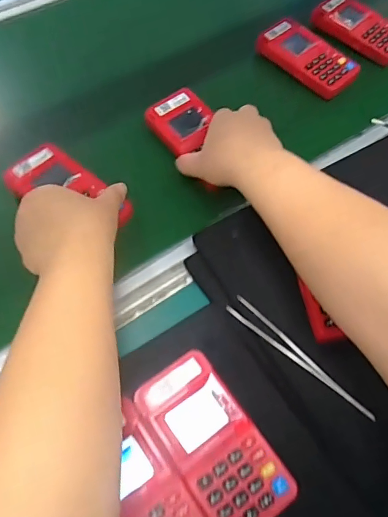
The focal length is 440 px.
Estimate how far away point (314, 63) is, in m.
0.52
